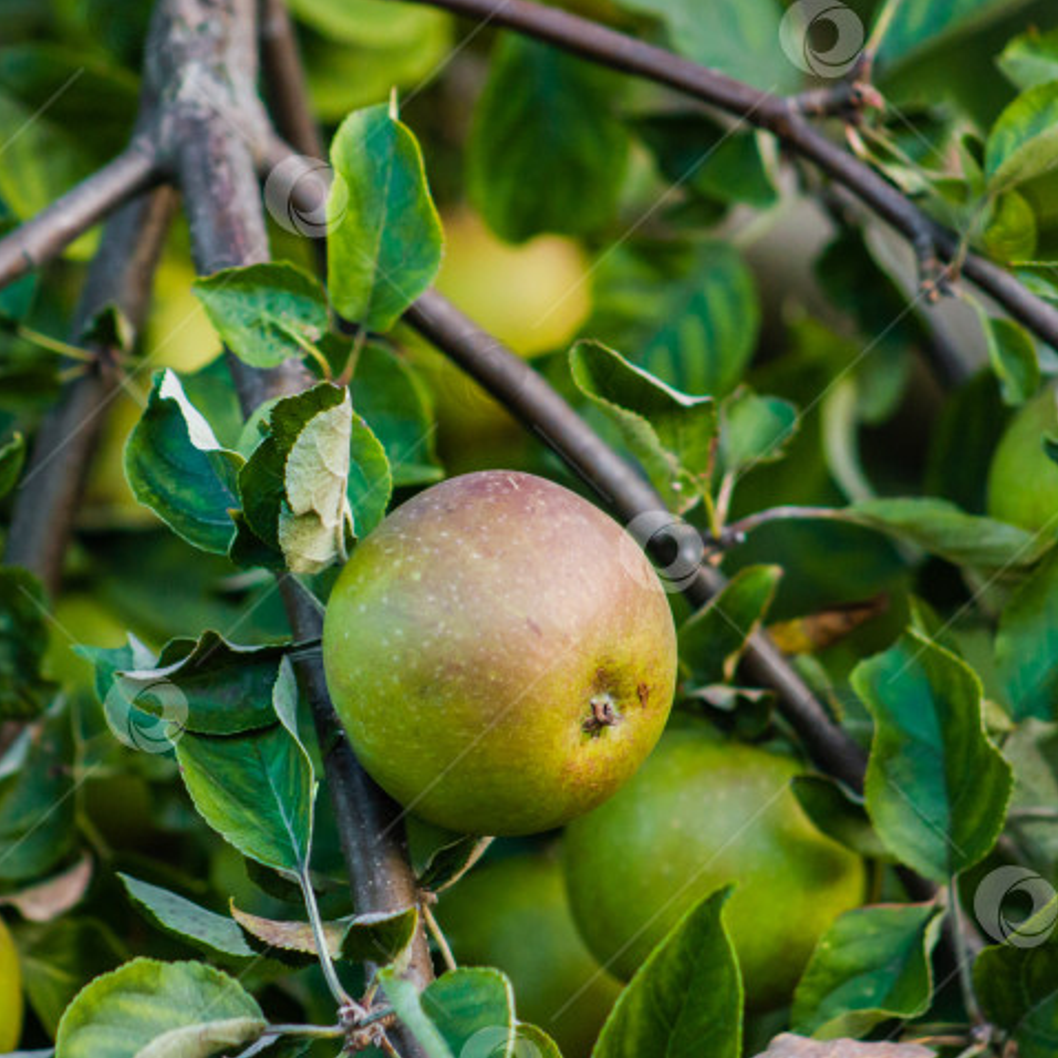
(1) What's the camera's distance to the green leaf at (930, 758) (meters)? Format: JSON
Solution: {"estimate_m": 0.562}
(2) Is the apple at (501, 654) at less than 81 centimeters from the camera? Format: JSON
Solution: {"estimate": true}
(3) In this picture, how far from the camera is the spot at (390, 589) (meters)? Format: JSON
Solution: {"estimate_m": 0.499}
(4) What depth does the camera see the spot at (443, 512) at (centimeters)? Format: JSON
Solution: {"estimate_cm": 51.0}
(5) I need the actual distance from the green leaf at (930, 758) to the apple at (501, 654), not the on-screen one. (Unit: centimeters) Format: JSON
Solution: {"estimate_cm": 12.3}
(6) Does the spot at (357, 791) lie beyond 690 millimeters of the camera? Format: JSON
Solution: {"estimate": false}
